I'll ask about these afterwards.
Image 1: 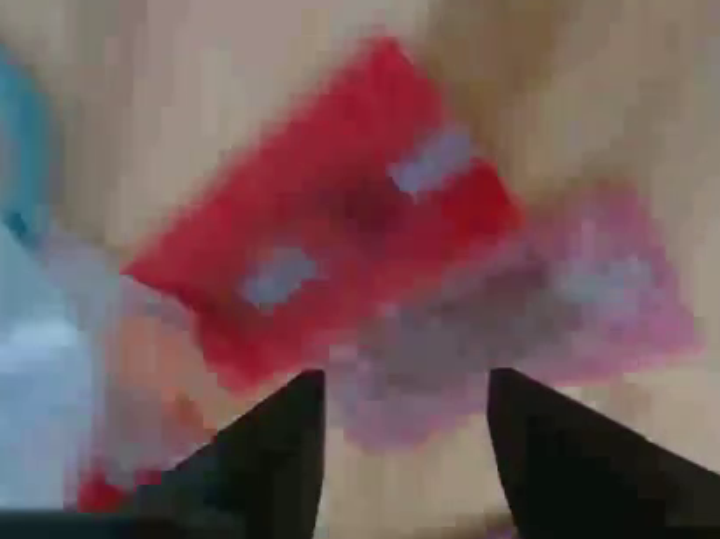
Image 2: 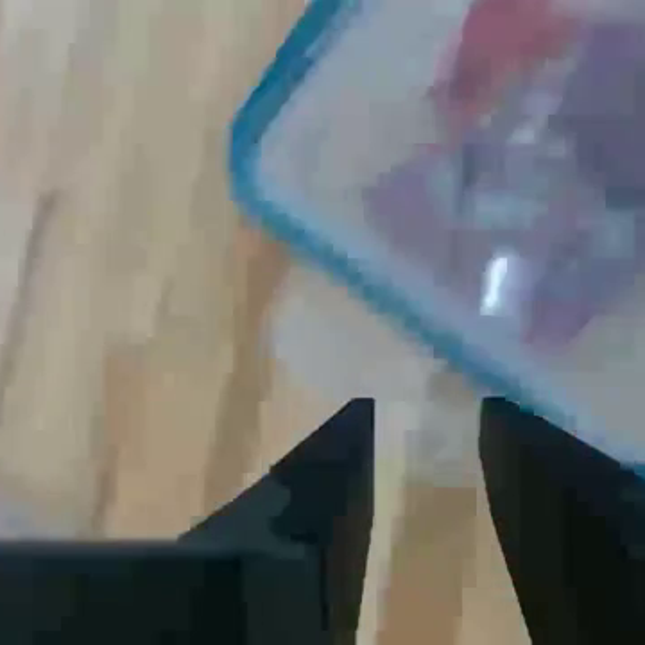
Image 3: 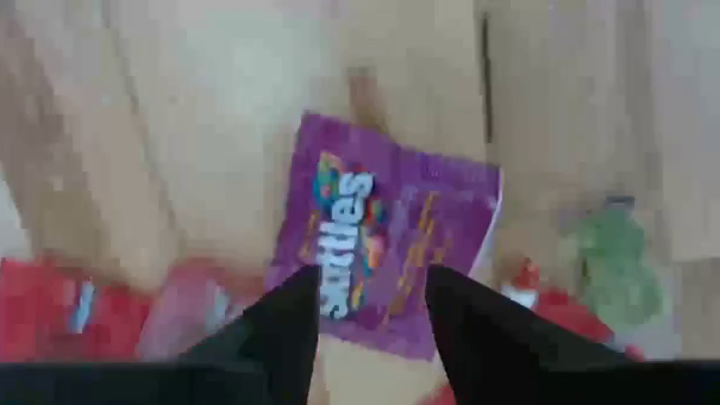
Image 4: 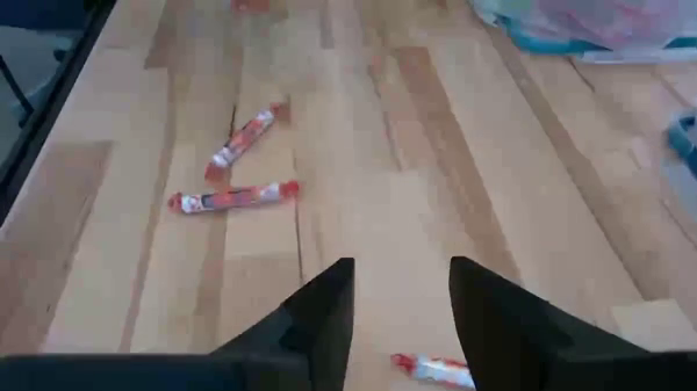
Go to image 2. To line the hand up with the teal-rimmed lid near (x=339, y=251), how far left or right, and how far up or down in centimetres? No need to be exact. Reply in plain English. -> For the TCP to aim directly at the teal-rimmed lid near (x=339, y=251), the required in-plane correction is 3 cm to the left and 0 cm up.
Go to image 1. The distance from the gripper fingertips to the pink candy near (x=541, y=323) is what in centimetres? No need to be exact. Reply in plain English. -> Measured at the fingertips, my distance to the pink candy near (x=541, y=323) is 7 cm.
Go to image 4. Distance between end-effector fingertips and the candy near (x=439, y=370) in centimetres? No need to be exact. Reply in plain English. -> Measured from the fingertips, the candy near (x=439, y=370) is 10 cm away.
